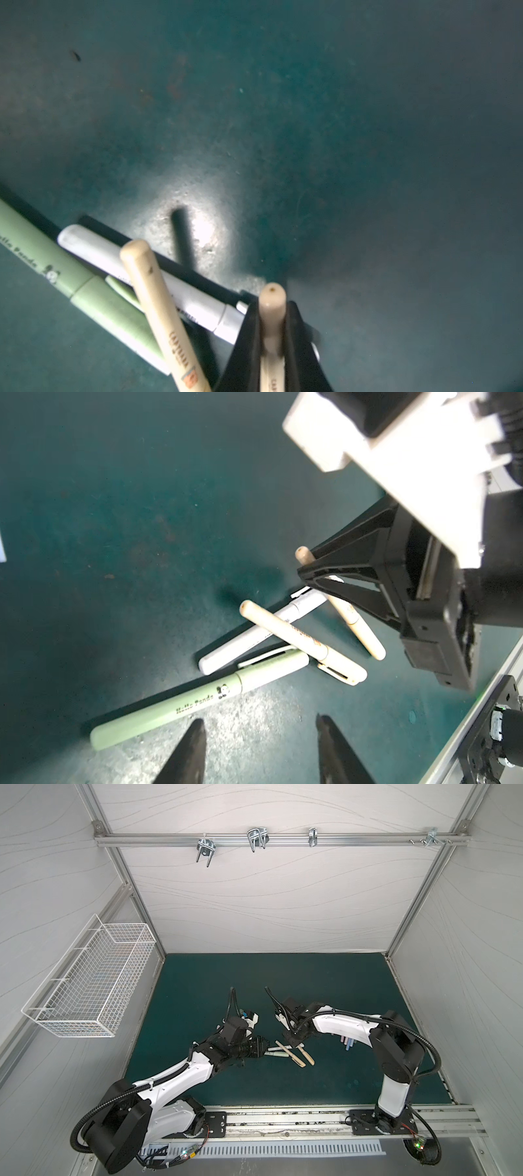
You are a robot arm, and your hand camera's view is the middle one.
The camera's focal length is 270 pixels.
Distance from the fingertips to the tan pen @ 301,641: 10.0 cm.
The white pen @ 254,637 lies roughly 8.9 cm from the fingertips.
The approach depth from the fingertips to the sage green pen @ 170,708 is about 4.1 cm.
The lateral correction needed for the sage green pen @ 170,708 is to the left.
